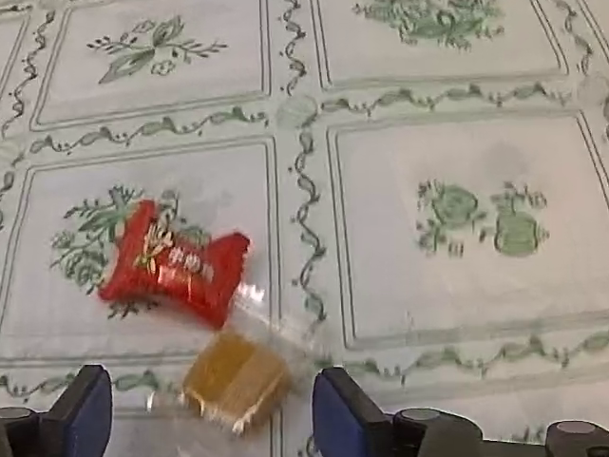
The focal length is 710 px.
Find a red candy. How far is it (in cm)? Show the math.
Pixel: (161, 260)
Endpoints: (120, 246), (234, 290)
Span in the image = √((234 - 120)² + (290 - 246)²) = 122 px
Physical span ≈ 3.5 cm
Distance = focal length · physical span / span in the image = 710 · 3.5 / 122 = 20.4 cm
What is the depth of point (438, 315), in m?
0.176
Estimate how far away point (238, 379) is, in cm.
17.0
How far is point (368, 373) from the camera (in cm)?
17.2
